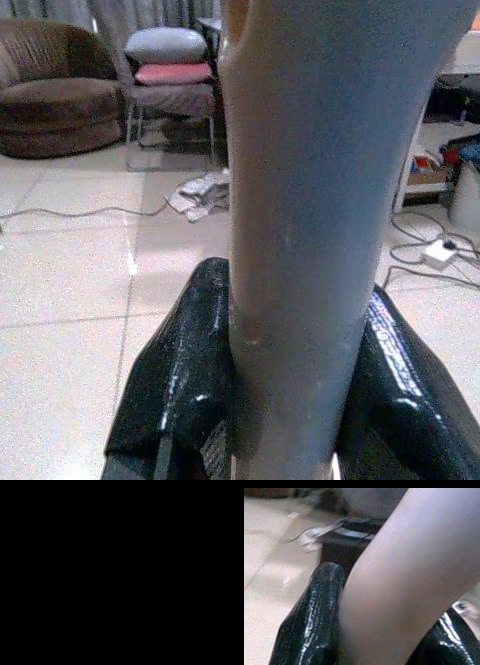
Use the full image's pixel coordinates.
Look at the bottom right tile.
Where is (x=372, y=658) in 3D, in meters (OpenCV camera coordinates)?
(0.003, 0.020, 0.065)

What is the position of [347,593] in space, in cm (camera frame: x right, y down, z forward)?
(-0.4, 0.4, 6.5)

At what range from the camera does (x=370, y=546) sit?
0.064 metres

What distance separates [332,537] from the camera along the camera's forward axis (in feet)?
3.396

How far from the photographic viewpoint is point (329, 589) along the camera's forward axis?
0.219 feet

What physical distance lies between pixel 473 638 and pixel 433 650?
0.036 feet

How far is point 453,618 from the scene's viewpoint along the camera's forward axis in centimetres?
6.5

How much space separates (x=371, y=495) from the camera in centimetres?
102.0

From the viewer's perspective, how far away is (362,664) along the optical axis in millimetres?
66

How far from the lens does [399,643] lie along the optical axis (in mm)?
62

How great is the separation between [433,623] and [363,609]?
1.7 centimetres

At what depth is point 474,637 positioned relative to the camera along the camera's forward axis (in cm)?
6.4
